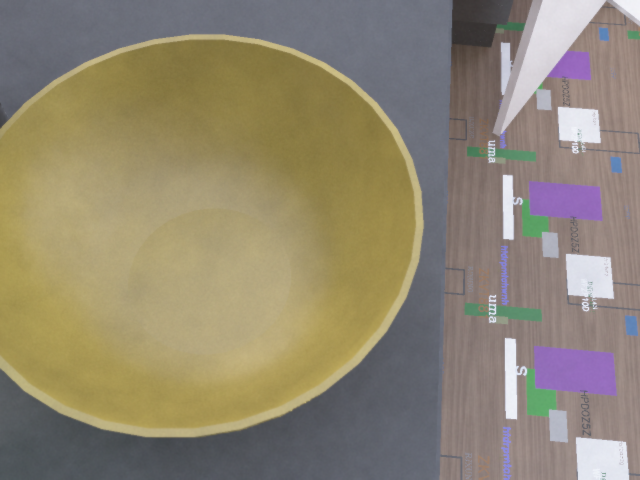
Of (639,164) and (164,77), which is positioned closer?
(164,77)

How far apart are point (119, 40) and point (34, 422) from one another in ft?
0.72

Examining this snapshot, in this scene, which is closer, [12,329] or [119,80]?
[12,329]

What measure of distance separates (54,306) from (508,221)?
108.2 cm

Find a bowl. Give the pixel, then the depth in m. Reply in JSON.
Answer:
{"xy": [199, 235], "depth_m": 0.396}

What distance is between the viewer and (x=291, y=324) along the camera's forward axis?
1.217 ft

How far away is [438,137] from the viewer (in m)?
0.43

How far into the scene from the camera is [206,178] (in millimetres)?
406

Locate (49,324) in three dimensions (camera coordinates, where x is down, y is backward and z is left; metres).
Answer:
(0.036, -0.349, 0.116)

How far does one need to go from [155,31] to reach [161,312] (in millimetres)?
178

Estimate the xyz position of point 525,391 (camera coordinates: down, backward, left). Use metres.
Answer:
(0.224, -1.207, -0.304)

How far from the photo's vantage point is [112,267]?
15.17 inches

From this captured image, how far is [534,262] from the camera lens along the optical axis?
1311 millimetres

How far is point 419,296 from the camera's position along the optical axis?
384 millimetres

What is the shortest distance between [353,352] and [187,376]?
84mm

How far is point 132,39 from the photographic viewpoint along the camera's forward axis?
463mm

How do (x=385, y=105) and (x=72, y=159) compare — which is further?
(x=385, y=105)

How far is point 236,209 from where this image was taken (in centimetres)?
40.3
